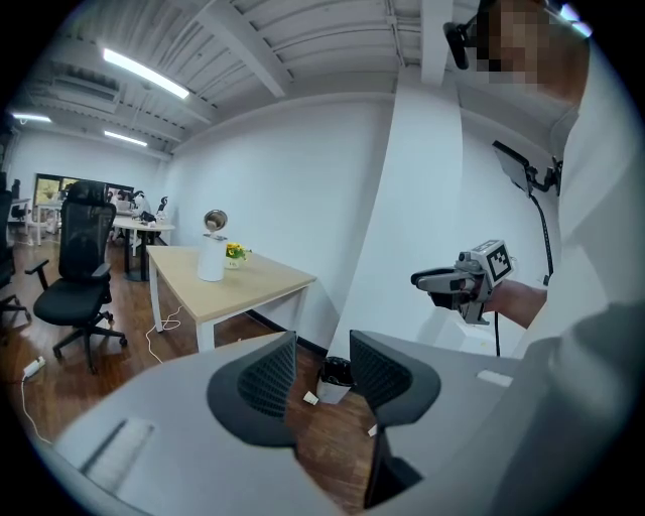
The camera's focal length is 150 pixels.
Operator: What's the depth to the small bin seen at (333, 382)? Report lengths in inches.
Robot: 31.8 inches.
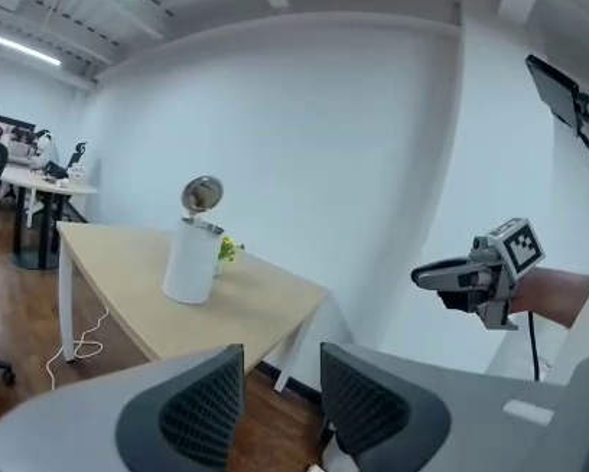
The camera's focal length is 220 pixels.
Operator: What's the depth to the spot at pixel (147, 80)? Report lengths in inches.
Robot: 81.4 inches.
